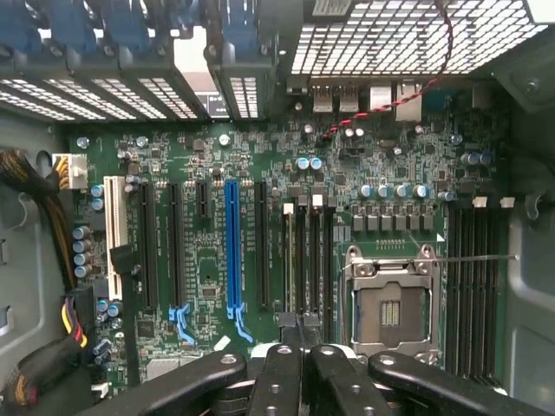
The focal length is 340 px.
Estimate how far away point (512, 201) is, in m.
0.237
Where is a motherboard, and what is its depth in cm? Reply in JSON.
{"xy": [208, 251], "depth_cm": 25.1}
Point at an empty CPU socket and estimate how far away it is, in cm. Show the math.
Pixel: (389, 302)
Endpoints: (354, 300), (439, 300)
Size in the image = 439 - 354 = 85 px
Physical size ≈ 6.6 cm
Distance = focal length · physical size / size in the image = 340 · 6.6 / 85 = 26.4 cm
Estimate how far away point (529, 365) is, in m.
0.243
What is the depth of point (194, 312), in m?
0.253
